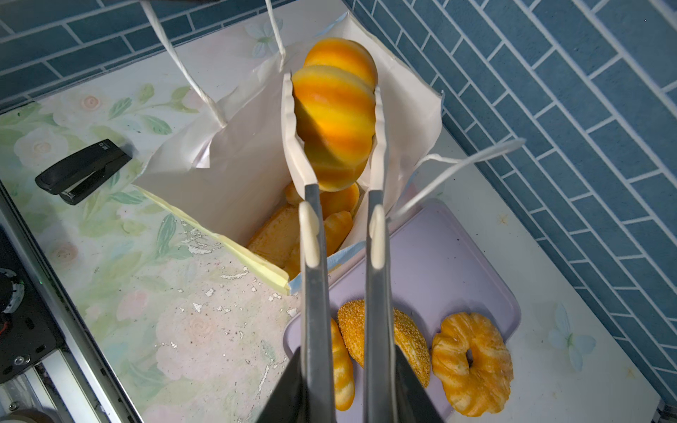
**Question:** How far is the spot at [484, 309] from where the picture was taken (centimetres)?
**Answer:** 45.7 centimetres

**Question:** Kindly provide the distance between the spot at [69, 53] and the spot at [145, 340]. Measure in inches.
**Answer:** 18.4 inches

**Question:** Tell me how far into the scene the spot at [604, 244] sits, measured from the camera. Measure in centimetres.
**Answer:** 44.1 centimetres

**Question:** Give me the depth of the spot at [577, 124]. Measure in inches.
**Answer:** 14.9 inches

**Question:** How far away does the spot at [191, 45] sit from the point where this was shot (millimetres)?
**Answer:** 479 millimetres

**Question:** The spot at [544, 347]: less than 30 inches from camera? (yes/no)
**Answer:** Yes

